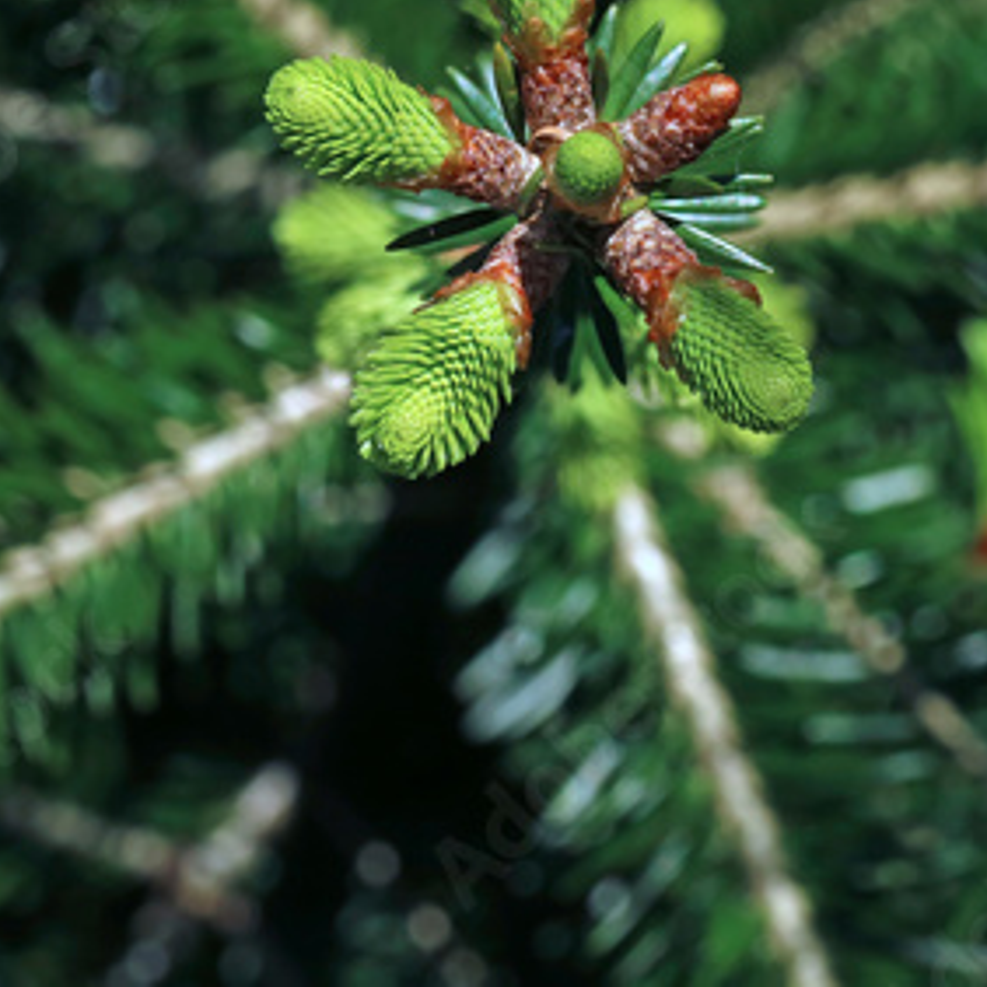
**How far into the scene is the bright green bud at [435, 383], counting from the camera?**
It's roughly 18.9 cm from the lens.

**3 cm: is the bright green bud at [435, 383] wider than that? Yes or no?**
No

